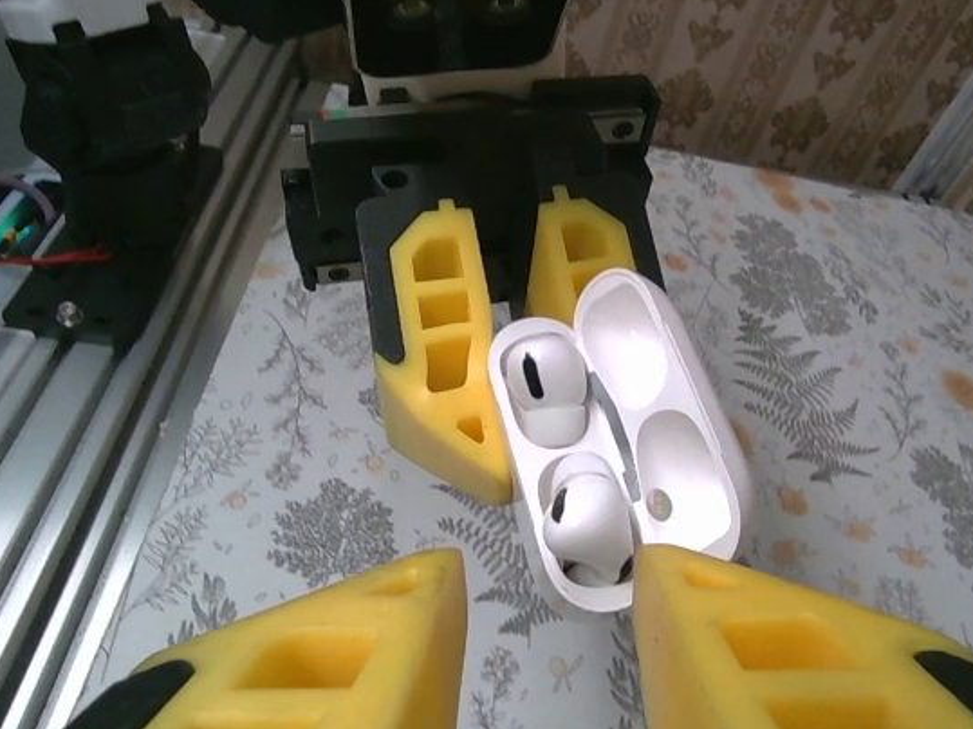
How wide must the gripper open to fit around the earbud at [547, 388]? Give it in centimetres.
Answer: 1.5 centimetres
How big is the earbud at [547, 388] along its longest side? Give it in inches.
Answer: 0.8 inches
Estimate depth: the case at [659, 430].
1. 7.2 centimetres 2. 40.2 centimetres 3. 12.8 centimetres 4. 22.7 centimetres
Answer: 3
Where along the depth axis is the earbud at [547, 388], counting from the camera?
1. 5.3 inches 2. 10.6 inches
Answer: 1
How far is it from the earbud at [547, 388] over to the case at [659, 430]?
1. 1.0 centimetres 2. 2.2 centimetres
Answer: 2
